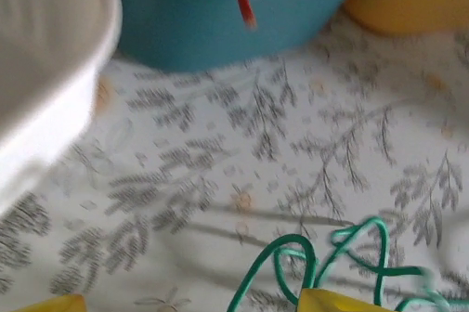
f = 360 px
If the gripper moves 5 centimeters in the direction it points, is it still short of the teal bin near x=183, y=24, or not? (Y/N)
Y

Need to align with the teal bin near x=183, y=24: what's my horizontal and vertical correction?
0 centimeters to the left and 6 centimeters up

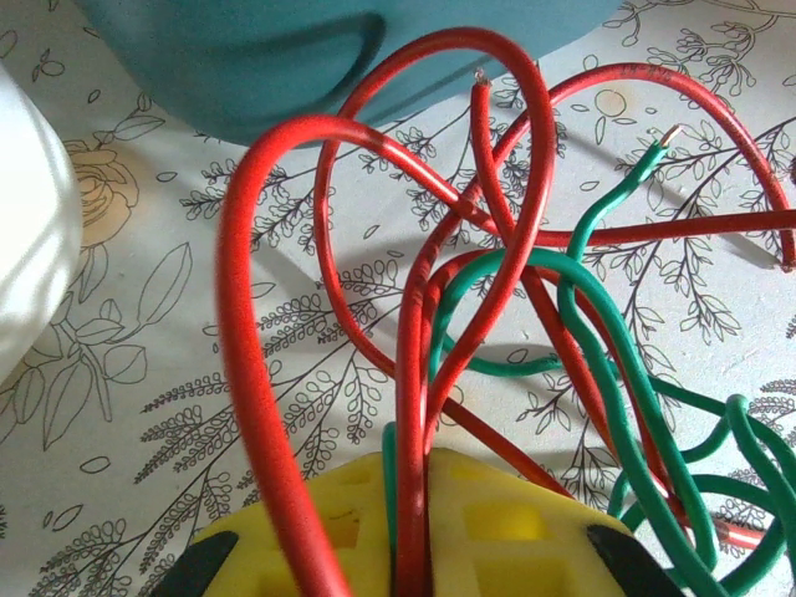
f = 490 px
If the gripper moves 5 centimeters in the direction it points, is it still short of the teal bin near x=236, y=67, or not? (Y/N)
N

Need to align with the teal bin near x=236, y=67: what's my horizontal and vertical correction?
3 centimeters to the left and 7 centimeters up

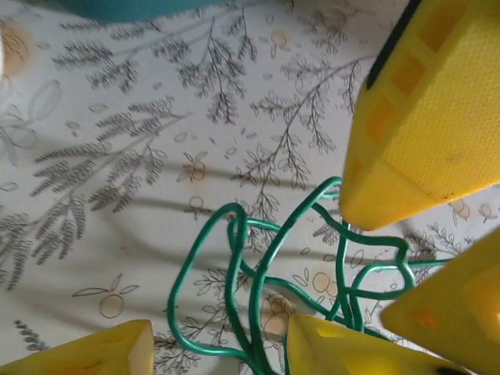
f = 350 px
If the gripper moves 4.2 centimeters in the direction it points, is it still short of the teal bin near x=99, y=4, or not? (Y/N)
Y

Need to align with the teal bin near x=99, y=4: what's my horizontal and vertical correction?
5 centimeters to the left and 8 centimeters up

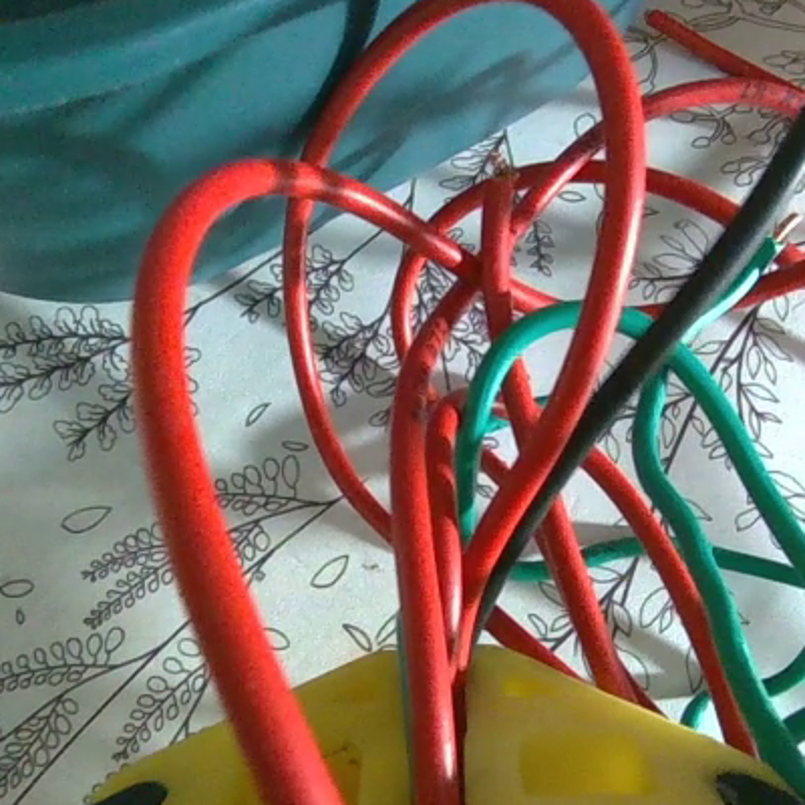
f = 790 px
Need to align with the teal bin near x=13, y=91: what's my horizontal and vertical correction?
4 centimeters to the left and 7 centimeters up

